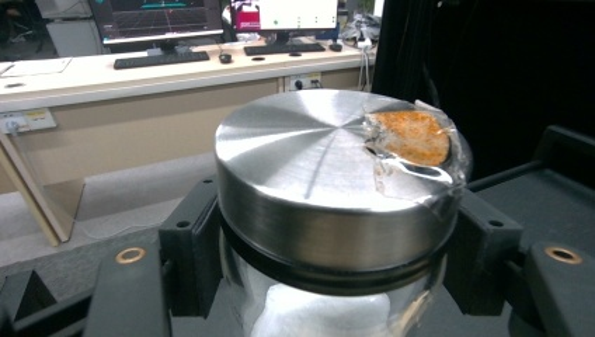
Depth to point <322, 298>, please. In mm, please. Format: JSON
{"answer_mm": 63}

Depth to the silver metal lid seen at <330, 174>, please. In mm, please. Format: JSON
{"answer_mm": 61}

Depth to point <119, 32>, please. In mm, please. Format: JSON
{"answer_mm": 1625}

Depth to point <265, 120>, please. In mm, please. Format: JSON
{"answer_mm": 80}

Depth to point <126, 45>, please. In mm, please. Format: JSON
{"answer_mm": 1677}

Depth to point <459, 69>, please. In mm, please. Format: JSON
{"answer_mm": 1101}

